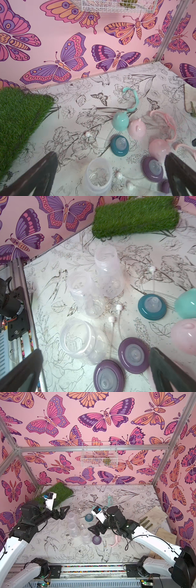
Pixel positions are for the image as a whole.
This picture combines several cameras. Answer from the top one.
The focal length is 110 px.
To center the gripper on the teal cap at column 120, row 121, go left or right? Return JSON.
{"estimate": "right"}

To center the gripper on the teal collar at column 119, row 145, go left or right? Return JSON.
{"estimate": "right"}

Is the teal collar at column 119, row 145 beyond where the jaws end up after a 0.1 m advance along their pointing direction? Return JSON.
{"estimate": true}

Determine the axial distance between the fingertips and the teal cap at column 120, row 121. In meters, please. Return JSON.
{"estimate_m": 0.267}

